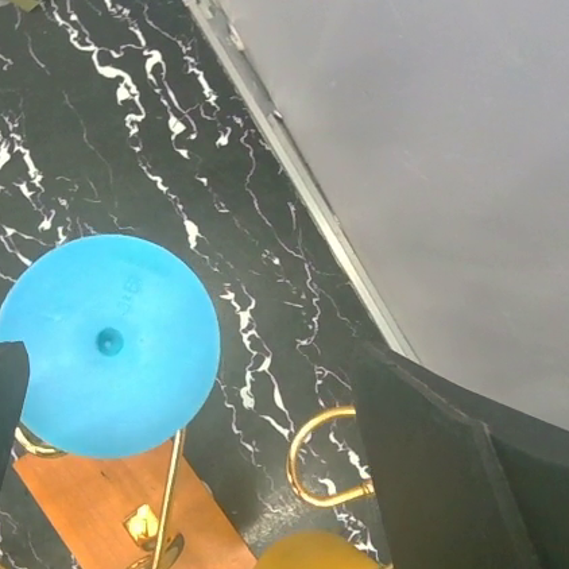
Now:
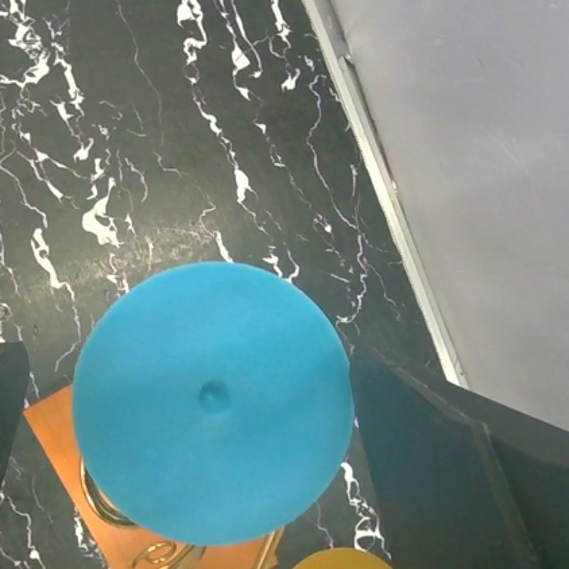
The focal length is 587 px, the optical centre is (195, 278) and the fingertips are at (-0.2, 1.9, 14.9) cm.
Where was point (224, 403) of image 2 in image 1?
[118, 347]
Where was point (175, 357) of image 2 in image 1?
[75, 313]
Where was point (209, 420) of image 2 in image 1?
[107, 360]
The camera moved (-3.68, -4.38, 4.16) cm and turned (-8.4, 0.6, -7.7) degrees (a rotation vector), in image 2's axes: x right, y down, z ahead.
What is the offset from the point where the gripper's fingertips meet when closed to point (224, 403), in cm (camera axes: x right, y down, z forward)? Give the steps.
Match in image 1: (118, 347)
Lens distortion: small
Corrected for the turn = (118, 347) rotated by (8.4, -0.6, 7.7) degrees = (109, 250)
Shift in y = 250 - 403 = -153 px
Pixels from centre = 250 - 278 = -28 px
Depth = (focal length × move down - pixels from centre × move ahead) / shift = (587 × (-4.38) - (-28) × 4.16) / (-153) = (-2571.06 - (-116.48)) / (-153) = -2454.58 / (-153) = 16.0 cm
Right of the camera = (x - centre x) × depth / focal length = (224 - 195) × 16.0 / 587 = 0.8 cm
Down from the camera = (y - centre y) × depth / focal length = (403 - 278) × 16.0 / 587 = 3.4 cm
From the fingertips = (right, down, depth) - fingertips = (0.8, 3.4, 16.0) - (-0.2, 1.9, 14.9) = (1.0, 1.5, 1.1) cm
If I closed now, would that point be between the fingertips? maybe
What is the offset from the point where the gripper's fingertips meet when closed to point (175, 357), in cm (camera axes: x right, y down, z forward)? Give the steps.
Match in image 1: (75, 313)
Lens distortion: small
Corrected for the turn = (75, 313) rotated by (8.4, -0.6, 7.7) degrees = (70, 210)
Shift in y = 210 - 357 = -147 px
Pixels from centre = 210 - 278 = -68 px
Depth = (focal length × move down - pixels from centre × move ahead) / shift = (587 × (-4.38) - (-68) × 4.16) / (-147) = (-2571.06 - (-282.88)) / (-147) = -2288.18 / (-147) = 15.6 cm
Right of the camera = (x - centre x) × depth / focal length = (175 - 195) × 15.6 / 587 = -0.5 cm
Down from the camera = (y - centre y) × depth / focal length = (357 - 278) × 15.6 / 587 = 2.1 cm
From the fingertips = (right, down, depth) - fingertips = (-0.5, 2.1, 15.6) - (-0.2, 1.9, 14.9) = (-0.3, 0.2, 0.7) cm
If I closed now, would that point be between the fingertips? yes
